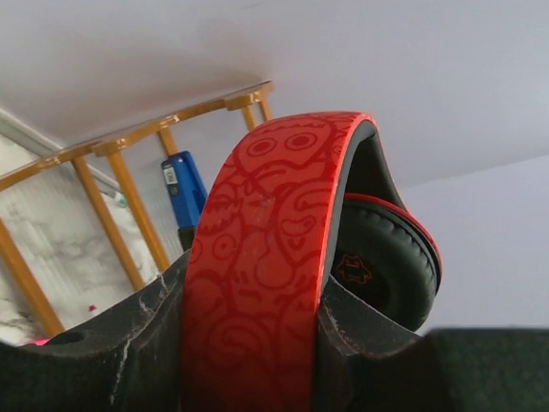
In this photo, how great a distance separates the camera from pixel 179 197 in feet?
1.639

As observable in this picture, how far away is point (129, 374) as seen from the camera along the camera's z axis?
6.8 cm

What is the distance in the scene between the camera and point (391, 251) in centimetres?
19.7

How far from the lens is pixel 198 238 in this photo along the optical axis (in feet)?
0.354

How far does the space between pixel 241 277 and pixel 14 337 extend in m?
0.440

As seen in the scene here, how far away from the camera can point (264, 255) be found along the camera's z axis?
100mm

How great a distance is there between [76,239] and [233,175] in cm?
50.6

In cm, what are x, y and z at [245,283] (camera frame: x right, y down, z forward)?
(-0.7, 1.9, 10.0)

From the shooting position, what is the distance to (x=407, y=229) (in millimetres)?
199

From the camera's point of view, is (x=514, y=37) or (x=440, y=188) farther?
(x=440, y=188)

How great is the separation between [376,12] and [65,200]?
445mm

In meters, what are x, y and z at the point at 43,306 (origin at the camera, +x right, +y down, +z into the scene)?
(-0.254, 0.110, 0.446)

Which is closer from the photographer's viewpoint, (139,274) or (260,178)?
(260,178)

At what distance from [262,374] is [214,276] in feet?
0.085

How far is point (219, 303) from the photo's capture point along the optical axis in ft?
0.331

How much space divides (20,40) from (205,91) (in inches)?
7.75

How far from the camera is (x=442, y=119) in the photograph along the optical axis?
0.618 m

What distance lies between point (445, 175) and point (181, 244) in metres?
0.549

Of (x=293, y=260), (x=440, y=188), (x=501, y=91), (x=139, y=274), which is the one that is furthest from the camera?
(x=440, y=188)

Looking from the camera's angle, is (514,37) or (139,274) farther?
(139,274)

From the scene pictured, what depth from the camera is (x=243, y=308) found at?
0.098 m

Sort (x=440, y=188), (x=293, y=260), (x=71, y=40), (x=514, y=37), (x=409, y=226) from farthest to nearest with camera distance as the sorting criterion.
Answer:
1. (x=440, y=188)
2. (x=514, y=37)
3. (x=71, y=40)
4. (x=409, y=226)
5. (x=293, y=260)

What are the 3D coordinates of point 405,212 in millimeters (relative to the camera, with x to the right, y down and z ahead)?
(64, 3, 201)
